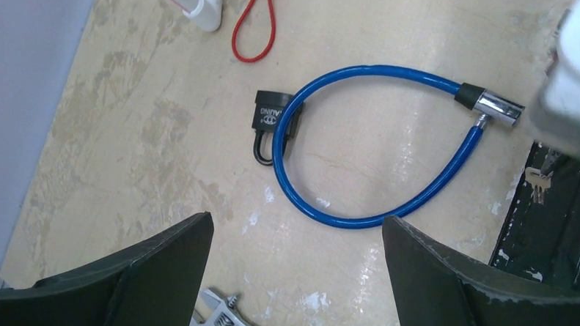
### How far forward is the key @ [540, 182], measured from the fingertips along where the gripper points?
roughly 0.105 m

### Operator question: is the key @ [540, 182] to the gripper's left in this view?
no

